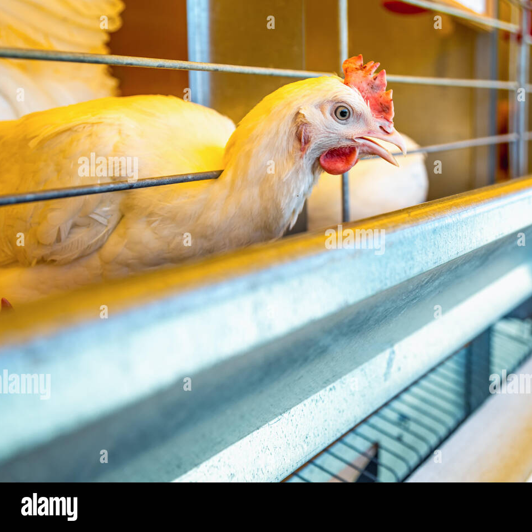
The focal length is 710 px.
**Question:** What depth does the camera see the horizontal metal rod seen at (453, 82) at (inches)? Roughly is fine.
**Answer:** 24

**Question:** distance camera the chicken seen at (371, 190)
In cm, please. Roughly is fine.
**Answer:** 70

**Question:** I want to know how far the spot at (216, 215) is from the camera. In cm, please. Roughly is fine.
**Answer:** 44

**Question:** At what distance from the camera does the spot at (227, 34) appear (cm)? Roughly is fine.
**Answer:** 58

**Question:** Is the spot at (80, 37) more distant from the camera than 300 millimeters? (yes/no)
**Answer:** yes

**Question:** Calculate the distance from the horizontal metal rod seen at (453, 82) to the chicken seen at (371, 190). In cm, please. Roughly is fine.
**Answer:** 14

